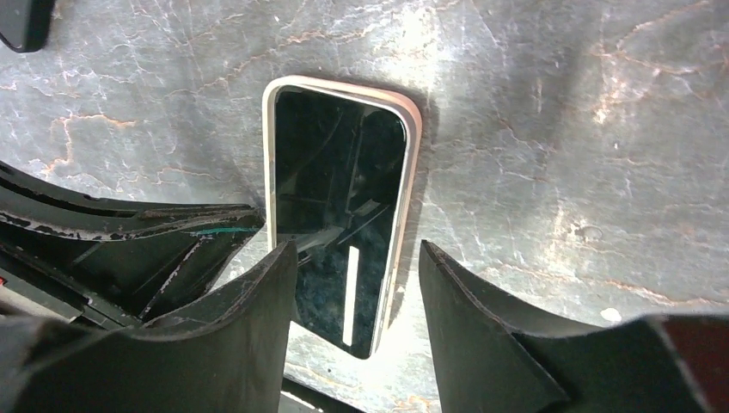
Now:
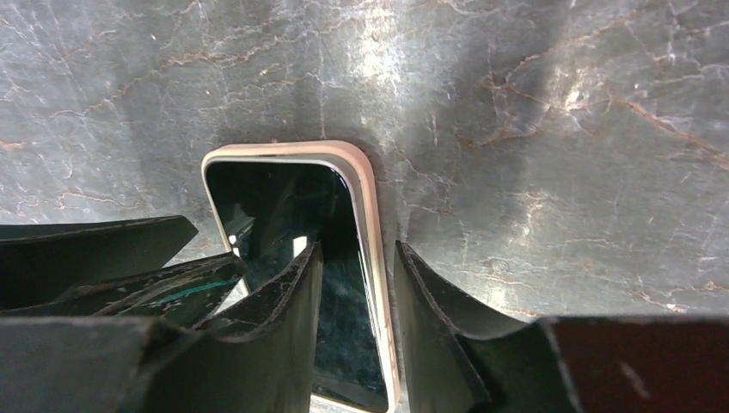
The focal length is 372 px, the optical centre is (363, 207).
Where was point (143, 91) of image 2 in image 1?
[258, 69]
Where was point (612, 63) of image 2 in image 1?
out of view
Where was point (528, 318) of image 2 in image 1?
[618, 289]
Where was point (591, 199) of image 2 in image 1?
[697, 162]
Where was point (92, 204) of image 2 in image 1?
[188, 178]
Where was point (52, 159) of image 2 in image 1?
[159, 136]
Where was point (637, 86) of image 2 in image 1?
out of view
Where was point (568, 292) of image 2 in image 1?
[664, 261]
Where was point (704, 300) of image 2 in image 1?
out of view
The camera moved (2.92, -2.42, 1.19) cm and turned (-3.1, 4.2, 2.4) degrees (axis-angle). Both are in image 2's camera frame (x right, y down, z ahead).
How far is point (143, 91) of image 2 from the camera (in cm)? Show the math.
In image 1: (258, 69)
Lens distortion: small
Corrected for the turn = (258, 69) rotated by (3.1, -4.2, -2.4) degrees = (219, 47)
Parallax in x = 219 - 143 = 76 px
Pixels from centre = 219 - 363 = -144 px
Depth = (focal length · move right - pixels from centre · move ahead) / parallax = (372 · 2.92 - (-144) · 1.19) / 76 = (1086.24 - (-171.36)) / 76 = 1257.6 / 76 = 16.5 cm
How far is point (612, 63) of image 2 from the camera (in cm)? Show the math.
In image 1: out of view, so can't triangulate
Depth by eye ≈ 10.2 cm
